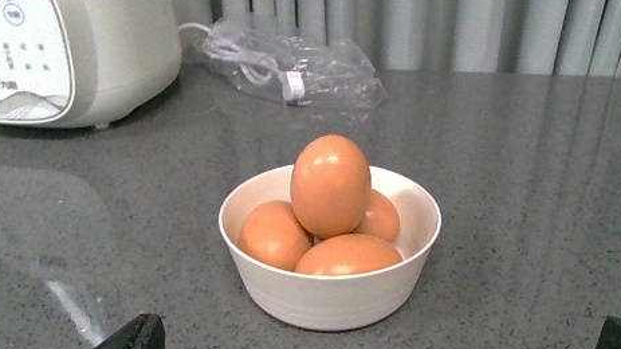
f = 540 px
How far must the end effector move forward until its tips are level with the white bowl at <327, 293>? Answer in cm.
Measured along the approach axis, the fingertips are short of the white bowl at <327, 293> by 11.9 cm.
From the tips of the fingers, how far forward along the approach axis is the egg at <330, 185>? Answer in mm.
Looking down the gripper's axis, the fingertips are behind the egg at <330, 185> by 161 mm.
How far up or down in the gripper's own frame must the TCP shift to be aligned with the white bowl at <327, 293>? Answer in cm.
The up/down move of the end effector in its own frame that lines it up with the white bowl at <327, 293> is 8.6 cm down.
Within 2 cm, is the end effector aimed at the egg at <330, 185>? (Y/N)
N.
